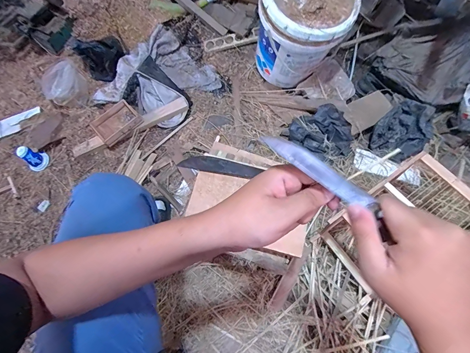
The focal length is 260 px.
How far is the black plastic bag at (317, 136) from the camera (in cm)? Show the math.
Endpoints: (293, 119), (349, 153)
Physical span ~ 24.1 cm
Span in pixels = sqrt((349 - 293)**2 + (153 - 119)**2) = 66 px
Depth = focal length * physical span / span in pixels = 260 * 24.1 / 66 = 94.9 cm
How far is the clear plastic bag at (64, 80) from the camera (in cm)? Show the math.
Endpoints: (40, 82), (87, 82)
Physical span ~ 18.1 cm
Span in pixels = 87 - 40 = 47 px
Depth = focal length * physical span / span in pixels = 260 * 18.1 / 47 = 100.1 cm
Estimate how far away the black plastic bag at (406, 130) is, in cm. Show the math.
Endpoints: (417, 101), (394, 161)
Physical span ~ 22.5 cm
Span in pixels = sqrt((417 - 394)**2 + (161 - 101)**2) = 64 px
Depth = focal length * physical span / span in pixels = 260 * 22.5 / 64 = 91.4 cm
